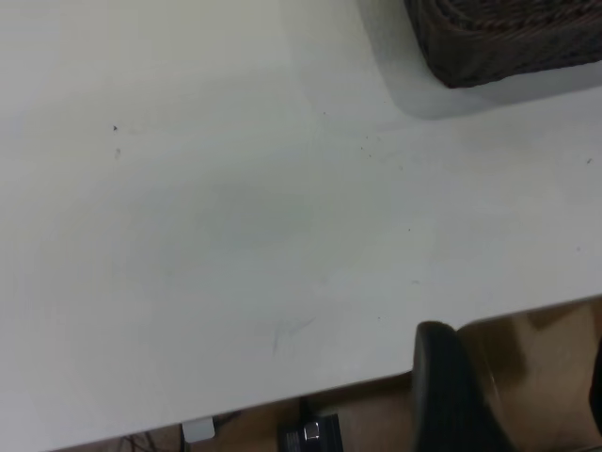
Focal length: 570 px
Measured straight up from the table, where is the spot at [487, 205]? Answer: Approx. 0 mm.
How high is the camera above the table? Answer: Approx. 409 mm.
